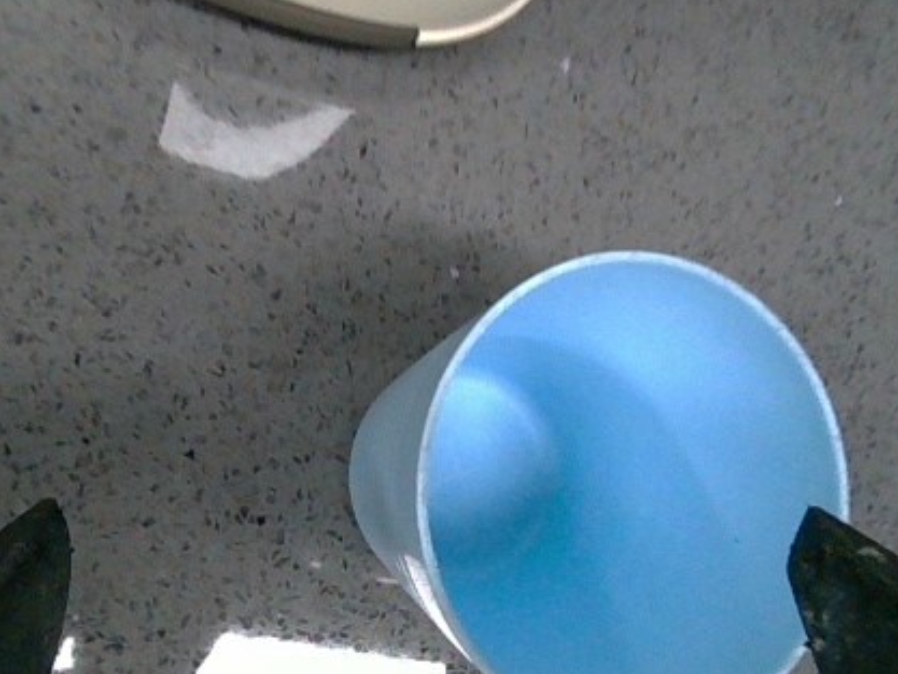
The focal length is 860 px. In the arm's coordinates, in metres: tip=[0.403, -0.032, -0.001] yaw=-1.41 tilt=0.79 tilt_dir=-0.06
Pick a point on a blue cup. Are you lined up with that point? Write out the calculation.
Blue cup: at (588, 476)
Going straight down, the gripper lands at: (279, 563)
Offset right in the image ≈ 0.071 m
Offset up in the image ≈ 0.022 m
Image right, in the arm's axes = (cos(yaw), sin(yaw)) = (cos(-1.41), sin(-1.41)) = (0.160, -0.987)
Image up, in the arm's axes = (-sin(yaw), cos(yaw)) = (0.987, 0.160)
Move = offset right · image right + offset up · image up = 0.071 · (0.160, -0.987) + 0.022 · (0.987, 0.160) = (0.033, -0.067) m
Target = tip + move = (0.403, -0.032) + (0.033, -0.067) = (0.436, -0.099) m
Length of the move = √(0.033² + (-0.067)²) = 0.075 m
Lined up (within 0.02 m)? 0.075 ≥ 0.02, so no
